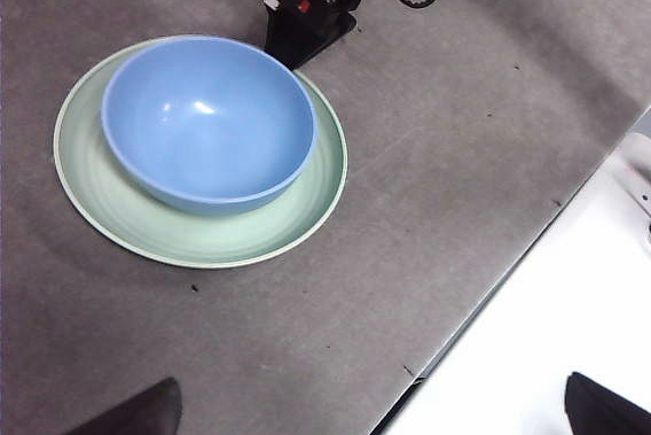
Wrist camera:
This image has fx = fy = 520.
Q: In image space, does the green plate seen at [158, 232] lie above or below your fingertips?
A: The green plate seen at [158, 232] appears above the fingertips in the picture.
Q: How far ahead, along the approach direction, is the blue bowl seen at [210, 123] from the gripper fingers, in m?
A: Approximately 0.31 meters.
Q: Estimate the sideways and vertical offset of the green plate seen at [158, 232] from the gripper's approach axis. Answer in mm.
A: It's 149 millimeters to the left and 34 millimeters down in the gripper's frame.
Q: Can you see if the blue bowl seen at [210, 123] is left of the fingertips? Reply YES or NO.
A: YES
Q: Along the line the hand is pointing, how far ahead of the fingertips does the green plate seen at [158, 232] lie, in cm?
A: 24 centimeters from the fingertips.
